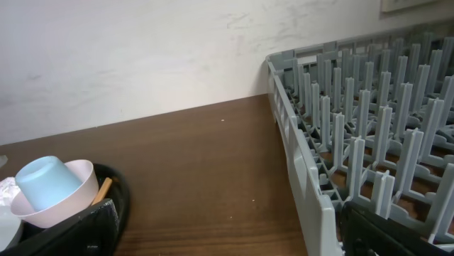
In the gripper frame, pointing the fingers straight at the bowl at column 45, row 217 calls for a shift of 9.8 in to the left and 6.8 in down.
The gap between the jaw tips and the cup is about 13.3 in.
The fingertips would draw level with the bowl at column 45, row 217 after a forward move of 6.3 in.
